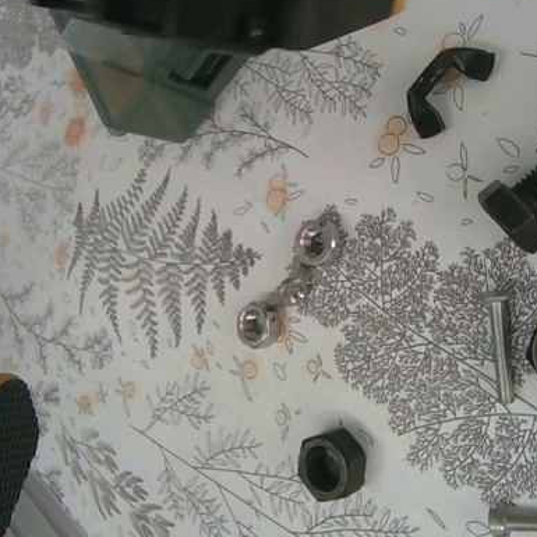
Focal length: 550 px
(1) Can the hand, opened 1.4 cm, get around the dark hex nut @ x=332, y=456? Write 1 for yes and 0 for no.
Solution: 0
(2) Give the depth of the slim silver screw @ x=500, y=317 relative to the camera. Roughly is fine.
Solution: About 19 cm.
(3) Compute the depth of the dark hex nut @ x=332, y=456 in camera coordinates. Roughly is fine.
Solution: 22 cm or so.
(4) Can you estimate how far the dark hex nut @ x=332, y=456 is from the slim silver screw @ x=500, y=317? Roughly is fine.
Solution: Somewhere around 9 cm.
